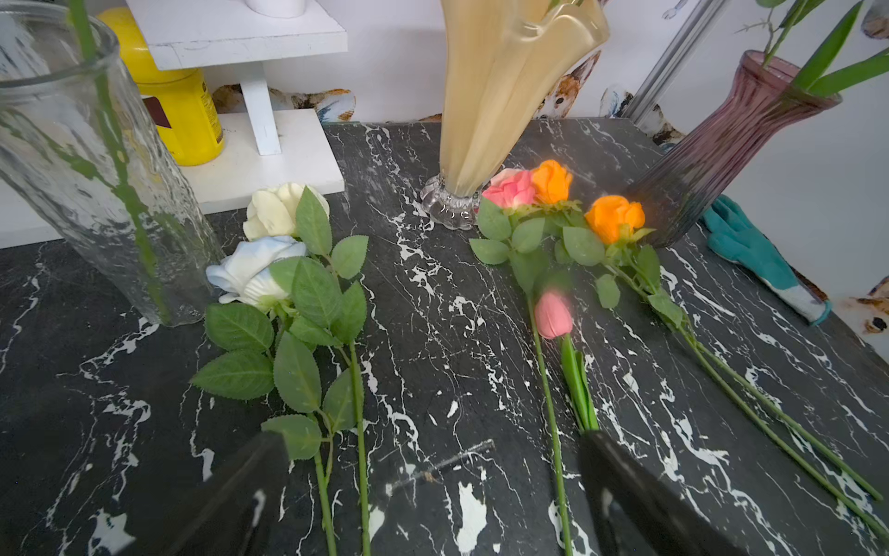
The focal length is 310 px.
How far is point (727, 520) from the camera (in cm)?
27.7
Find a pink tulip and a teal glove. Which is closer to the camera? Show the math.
Pink tulip: at (554, 316), depth ≈ 31.8 cm
Teal glove: at (751, 250), depth ≈ 47.3 cm
Depths: 31.8 < 47.3
Closer to the camera: pink tulip
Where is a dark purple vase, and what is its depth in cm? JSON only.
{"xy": [722, 144], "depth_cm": 36.1}
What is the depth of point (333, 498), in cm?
23.0
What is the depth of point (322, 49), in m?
0.278
